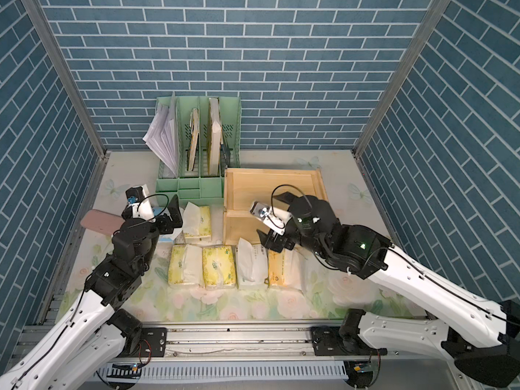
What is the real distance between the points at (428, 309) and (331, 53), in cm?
80.4
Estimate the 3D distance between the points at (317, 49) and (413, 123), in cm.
41.9
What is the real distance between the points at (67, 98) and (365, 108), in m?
1.18
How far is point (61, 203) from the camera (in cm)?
96.1
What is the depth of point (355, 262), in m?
0.46
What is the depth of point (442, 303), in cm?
41.7
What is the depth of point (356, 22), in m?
0.85
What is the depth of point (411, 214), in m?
0.94
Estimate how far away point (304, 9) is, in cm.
81.8
